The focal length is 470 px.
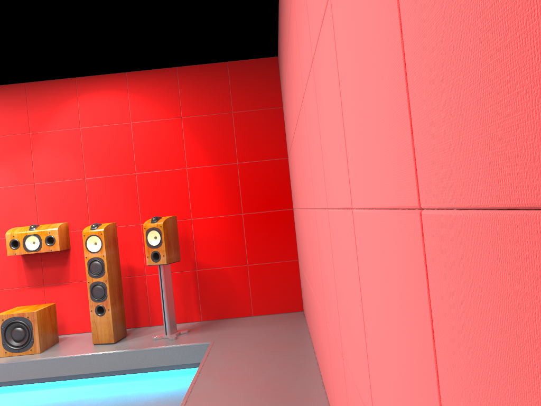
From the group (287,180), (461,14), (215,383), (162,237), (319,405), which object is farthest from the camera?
(287,180)

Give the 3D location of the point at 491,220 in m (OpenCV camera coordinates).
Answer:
(0.18, 0.01, 0.38)

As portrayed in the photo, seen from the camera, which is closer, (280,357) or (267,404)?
(267,404)

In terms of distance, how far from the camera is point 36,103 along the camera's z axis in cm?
460

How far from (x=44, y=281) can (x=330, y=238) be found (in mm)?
3909

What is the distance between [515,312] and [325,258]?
1.48 m

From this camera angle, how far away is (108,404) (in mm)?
3339

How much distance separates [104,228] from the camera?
4.06 metres

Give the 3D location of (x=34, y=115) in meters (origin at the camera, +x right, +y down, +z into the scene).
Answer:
(-2.32, -0.86, 4.60)

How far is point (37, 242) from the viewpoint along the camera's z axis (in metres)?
4.37

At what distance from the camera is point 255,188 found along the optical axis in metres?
4.57

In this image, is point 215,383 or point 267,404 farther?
point 215,383

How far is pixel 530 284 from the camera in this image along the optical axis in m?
0.33

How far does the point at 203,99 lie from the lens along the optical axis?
4.59m

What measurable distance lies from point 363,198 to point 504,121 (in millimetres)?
580

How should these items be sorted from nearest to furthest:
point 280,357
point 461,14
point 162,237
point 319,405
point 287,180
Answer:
point 461,14 → point 319,405 → point 280,357 → point 162,237 → point 287,180

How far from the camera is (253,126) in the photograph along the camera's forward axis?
15.0ft

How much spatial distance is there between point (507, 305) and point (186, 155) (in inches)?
172

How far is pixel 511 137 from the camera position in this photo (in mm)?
337

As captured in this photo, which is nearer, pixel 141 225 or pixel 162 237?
pixel 162 237

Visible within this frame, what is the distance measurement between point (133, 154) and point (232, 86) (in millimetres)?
1172

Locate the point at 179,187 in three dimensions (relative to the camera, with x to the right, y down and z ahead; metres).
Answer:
(-0.89, -0.15, 4.58)

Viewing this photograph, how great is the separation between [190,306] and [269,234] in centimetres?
104
